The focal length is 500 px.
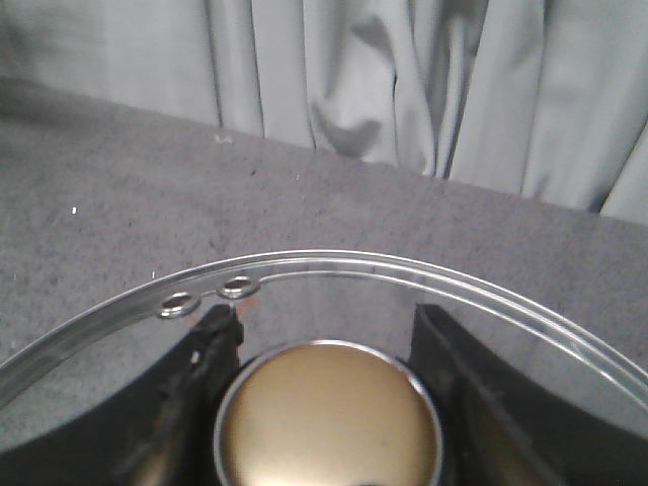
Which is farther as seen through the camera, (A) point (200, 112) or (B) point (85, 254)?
(A) point (200, 112)

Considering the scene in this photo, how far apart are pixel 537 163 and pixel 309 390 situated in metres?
0.512

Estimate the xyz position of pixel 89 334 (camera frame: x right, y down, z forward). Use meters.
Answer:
(-0.091, 0.043, 0.196)

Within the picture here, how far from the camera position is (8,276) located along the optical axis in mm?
389

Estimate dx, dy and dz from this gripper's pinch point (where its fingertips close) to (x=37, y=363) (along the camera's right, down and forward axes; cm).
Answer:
(-10.4, 1.8, 6.7)

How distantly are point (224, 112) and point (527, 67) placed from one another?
1.205ft

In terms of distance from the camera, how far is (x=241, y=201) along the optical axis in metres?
0.504

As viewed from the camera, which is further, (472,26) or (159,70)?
(159,70)

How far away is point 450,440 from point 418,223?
16.15 inches

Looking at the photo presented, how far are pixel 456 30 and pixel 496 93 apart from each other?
0.266ft

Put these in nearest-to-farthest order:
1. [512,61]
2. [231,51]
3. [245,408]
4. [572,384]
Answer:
[245,408]
[572,384]
[512,61]
[231,51]

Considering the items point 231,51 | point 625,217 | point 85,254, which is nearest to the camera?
point 85,254

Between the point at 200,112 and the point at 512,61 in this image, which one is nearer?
the point at 512,61

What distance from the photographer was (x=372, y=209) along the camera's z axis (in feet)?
1.658

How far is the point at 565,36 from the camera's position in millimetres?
472

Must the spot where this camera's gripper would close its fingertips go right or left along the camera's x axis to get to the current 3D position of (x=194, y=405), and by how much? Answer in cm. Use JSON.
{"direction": "left", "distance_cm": 2.0}

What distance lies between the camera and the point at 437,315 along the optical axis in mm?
106

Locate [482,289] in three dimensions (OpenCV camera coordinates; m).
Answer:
(0.071, 0.030, 0.227)

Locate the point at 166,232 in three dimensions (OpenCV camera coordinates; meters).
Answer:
(-0.142, 0.009, 0.450)

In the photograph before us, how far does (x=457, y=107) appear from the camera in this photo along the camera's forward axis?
0.535 m

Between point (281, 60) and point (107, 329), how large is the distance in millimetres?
431

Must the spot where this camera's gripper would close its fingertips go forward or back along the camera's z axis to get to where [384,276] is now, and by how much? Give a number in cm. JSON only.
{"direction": "forward", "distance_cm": 12.5}

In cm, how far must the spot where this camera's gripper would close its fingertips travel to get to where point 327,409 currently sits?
3.2

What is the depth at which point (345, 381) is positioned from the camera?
90mm

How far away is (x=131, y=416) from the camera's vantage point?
0.068 metres

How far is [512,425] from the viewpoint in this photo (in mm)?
65

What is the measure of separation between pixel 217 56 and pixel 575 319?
48.2cm
